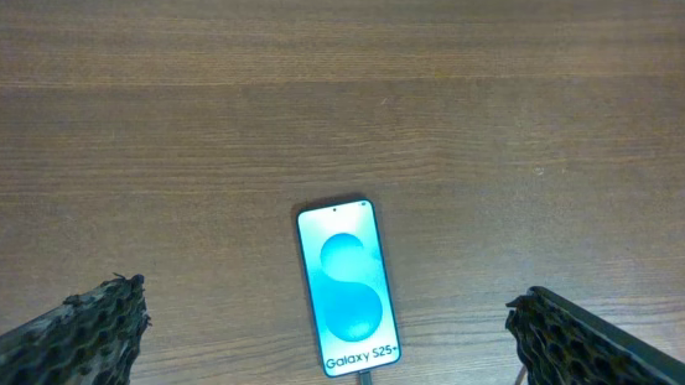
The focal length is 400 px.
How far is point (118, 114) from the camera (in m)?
0.374
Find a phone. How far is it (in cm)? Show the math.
Position in the image: (337, 225)
Edges: (310, 294), (387, 280)
Span in the image = sqrt((387 - 310)^2 + (294 - 280)^2) = 78 px
Physical span: about 7.4 cm
Distance from the camera = focal length * physical span / span in the image = 400 * 7.4 / 78 = 37.9 cm
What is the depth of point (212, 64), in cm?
39.0
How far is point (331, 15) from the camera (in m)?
0.410
